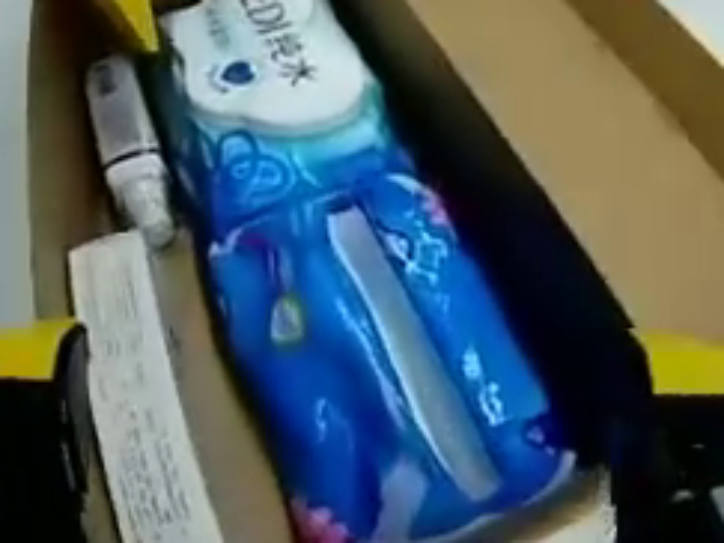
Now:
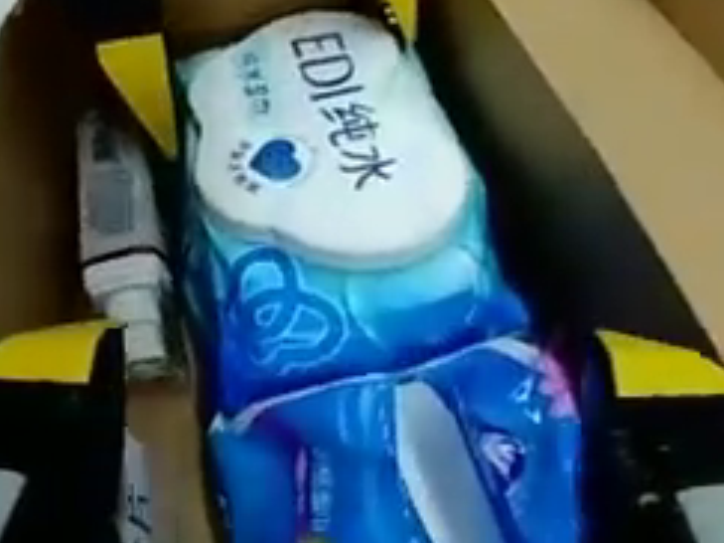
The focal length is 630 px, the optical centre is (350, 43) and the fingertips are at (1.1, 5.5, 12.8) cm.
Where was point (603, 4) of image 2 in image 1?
out of view
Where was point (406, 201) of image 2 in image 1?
[326, 91]
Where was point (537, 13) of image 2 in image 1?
out of view
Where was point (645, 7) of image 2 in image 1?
out of view
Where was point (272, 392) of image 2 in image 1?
[248, 219]
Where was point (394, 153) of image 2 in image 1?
[315, 62]
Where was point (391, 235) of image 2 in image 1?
[317, 113]
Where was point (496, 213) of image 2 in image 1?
[390, 100]
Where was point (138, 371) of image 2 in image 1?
[153, 239]
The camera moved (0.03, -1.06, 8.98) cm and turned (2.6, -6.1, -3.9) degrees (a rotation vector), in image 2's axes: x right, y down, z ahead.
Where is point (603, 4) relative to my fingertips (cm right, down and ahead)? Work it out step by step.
Match in image 1: out of view, so can't triangulate
Depth by eye ≈ 24.8 cm
Right of the camera ≈ 10.5 cm
Down from the camera ≈ -1.6 cm
From the fingertips = (right, down, depth) - fingertips = (10.5, -1.6, 24.8) - (1.1, 5.5, 12.8) = (9.4, -7.1, 12.0) cm
If I closed now, would that point be between the fingertips? no
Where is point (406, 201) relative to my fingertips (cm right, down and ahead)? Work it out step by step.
Match in image 1: (326, 91)
Lens distortion: small
Corrected for the turn = (326, 91) rotated by (-2.6, 6.1, 3.9) degrees = (389, 120)
Parallax in y = 120 - 201 = -81 px
Pixels from centre = 120 - 43 = 77 px
Depth = (focal length × move down - pixels from centre × move ahead) / parallax = (630 × (-1.06) - 77 × 8.98) / (-81) = (-667.8 - 691.46) / (-81) = -1359.26 / (-81) = 16.8 cm
Right of the camera = (x - centre x) × depth / focal length = (406 - 350) × 16.8 / 630 = 1.5 cm
Down from the camera = (y - centre y) × depth / focal length = (201 - 43) × 16.8 / 630 = 4.2 cm
From the fingertips = (right, down, depth) - fingertips = (1.5, 4.2, 16.8) - (1.1, 5.5, 12.8) = (0.4, -1.3, 4.0) cm
If I closed now, would that point be between the fingertips? no
